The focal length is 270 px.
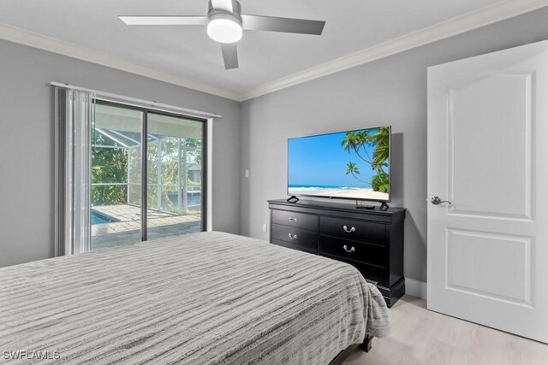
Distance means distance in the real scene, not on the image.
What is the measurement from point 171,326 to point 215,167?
3320 millimetres

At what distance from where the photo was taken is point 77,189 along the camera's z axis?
9.20ft

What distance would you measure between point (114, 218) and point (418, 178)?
352 centimetres

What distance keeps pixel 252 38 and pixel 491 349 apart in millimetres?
3169

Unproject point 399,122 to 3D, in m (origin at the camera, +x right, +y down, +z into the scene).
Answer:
(1.28, -0.61, 2.78)

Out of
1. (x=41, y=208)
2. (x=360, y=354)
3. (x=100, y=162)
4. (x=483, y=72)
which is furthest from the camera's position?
(x=100, y=162)

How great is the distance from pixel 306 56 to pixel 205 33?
3.71 ft

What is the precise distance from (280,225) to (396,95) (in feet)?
6.35

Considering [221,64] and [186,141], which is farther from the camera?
[186,141]

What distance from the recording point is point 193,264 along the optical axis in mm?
1671

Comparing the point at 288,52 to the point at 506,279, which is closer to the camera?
the point at 506,279

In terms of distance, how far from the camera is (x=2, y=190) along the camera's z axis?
8.14ft

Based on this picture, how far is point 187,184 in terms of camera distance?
4051 millimetres

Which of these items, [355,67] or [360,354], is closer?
[360,354]

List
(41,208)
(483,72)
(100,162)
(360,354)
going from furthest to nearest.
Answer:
(100,162) > (41,208) > (483,72) > (360,354)

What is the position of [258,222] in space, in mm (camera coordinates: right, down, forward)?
(-249, 632, 4266)

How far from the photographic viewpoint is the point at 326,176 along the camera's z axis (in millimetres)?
3207

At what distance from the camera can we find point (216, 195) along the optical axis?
13.8 feet

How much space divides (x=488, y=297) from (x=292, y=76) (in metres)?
3.13

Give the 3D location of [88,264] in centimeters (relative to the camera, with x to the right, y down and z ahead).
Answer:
(-113, 50, 166)

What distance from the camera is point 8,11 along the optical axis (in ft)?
7.33

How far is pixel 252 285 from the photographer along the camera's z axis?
135 centimetres

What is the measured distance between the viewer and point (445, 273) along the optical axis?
230 centimetres
